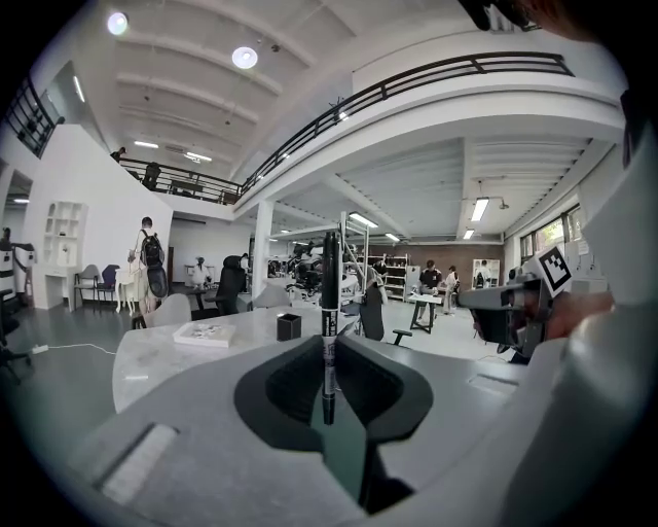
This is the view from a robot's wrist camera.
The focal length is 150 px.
(1) Please tell me the depth of the spot at (269, 209) as seen from the camera. Answer in meters. Tell me briefly.
Solution: Somewhere near 3.20 m.
(2) Point to a pen holder. If it isn't there, say "none".
Solution: (289, 326)
